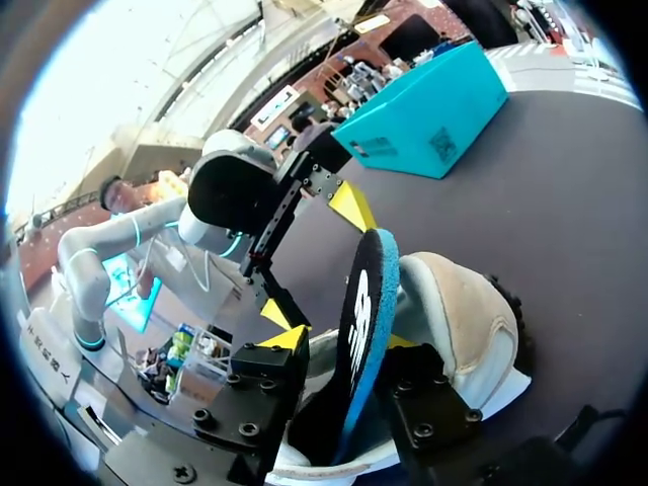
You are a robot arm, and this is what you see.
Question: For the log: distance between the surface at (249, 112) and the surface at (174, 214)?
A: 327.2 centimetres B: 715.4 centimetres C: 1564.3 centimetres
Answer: B

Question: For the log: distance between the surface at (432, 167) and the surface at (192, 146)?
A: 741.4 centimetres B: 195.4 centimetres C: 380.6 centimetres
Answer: A

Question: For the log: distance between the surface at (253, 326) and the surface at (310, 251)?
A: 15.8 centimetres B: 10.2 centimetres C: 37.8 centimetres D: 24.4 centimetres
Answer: D

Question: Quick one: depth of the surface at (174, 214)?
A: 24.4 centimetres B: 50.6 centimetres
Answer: B

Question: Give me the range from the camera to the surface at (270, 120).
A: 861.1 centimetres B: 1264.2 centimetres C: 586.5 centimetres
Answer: C

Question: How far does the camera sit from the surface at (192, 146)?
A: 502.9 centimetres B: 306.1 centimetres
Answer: A

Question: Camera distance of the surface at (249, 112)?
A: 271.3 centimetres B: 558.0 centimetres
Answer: B

